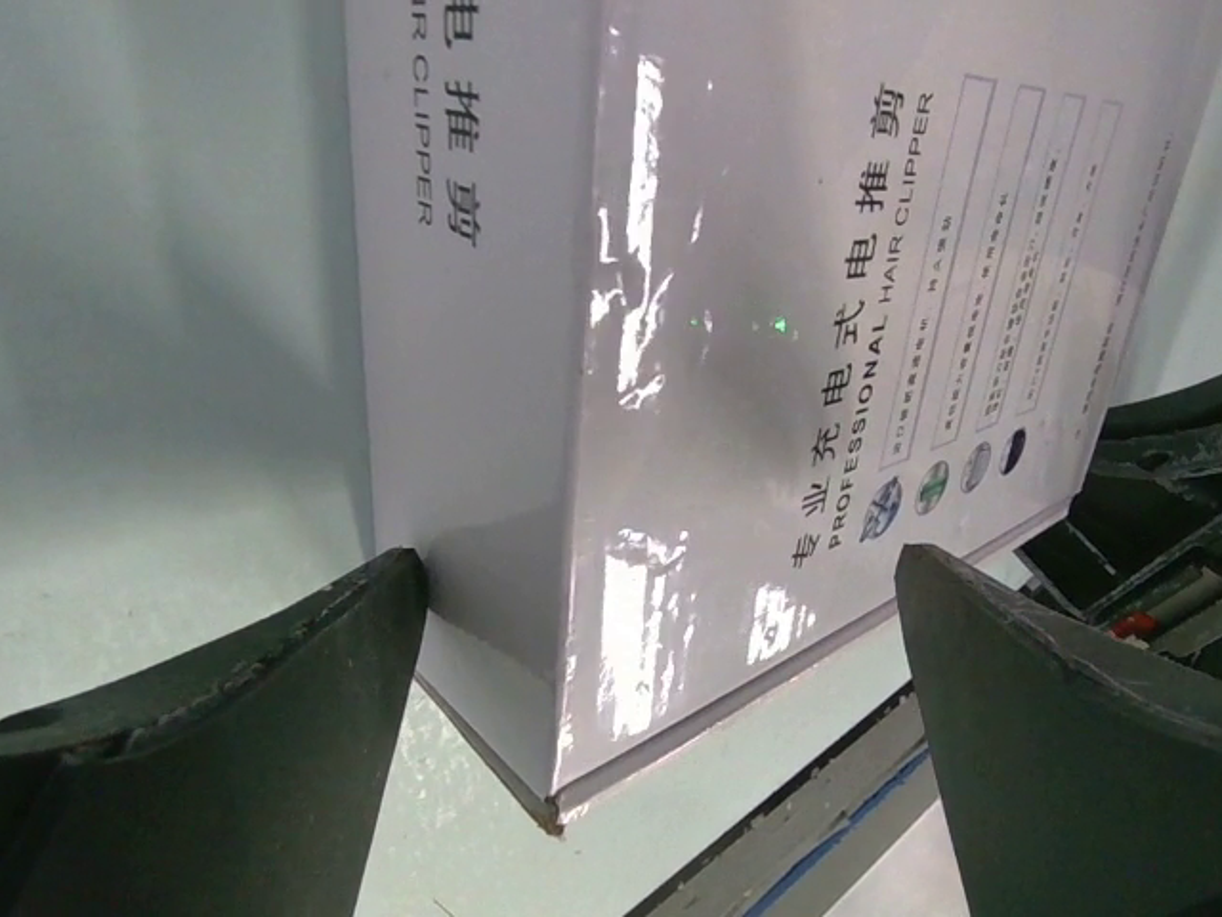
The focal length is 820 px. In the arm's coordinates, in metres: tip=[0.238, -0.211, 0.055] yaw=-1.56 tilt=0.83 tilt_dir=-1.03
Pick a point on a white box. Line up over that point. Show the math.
White box: pixel (676, 434)
Spot straight below the gripper: (665, 564)
Error right in the image: about -0.011 m
Error up in the image: about 0.035 m
Image right, in the arm's axes = (cos(yaw), sin(yaw)) = (cos(-1.56), sin(-1.56)) = (0.011, -1.000)
Image up, in the arm's axes = (-sin(yaw), cos(yaw)) = (1.000, 0.011)
Move = error right * image right + error up * image up = -0.011 * (0.011, -1.000) + 0.035 * (1.000, 0.011) = (0.035, 0.011) m
New position = tip + move = (0.238, -0.211) + (0.035, 0.011) = (0.273, -0.200) m
Length of the move = sqrt(0.035^2 + 0.011^2) = 0.037 m
Already lined up (within 0.02 m)? 0.037 >= 0.02, so no
